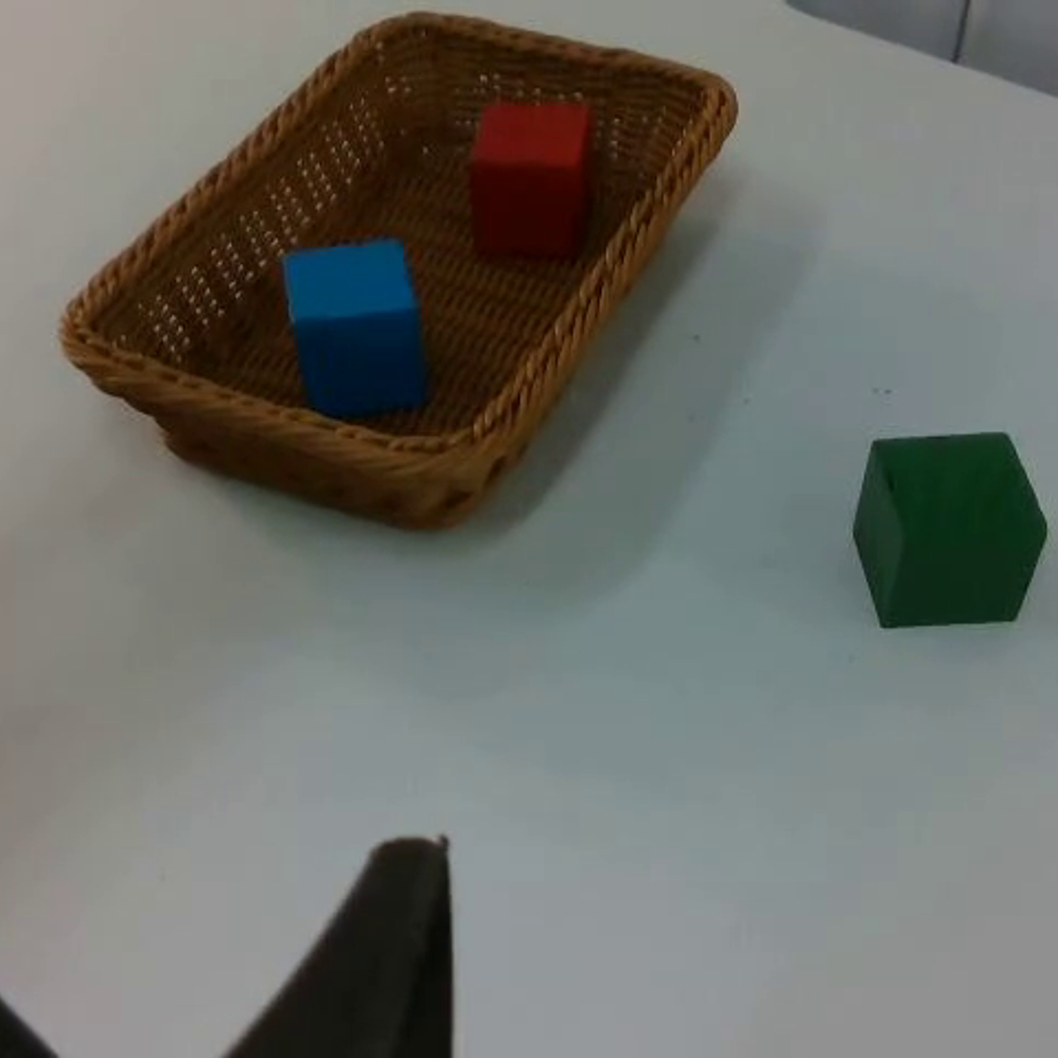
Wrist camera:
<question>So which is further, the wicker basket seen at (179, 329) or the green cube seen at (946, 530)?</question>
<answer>The wicker basket.</answer>
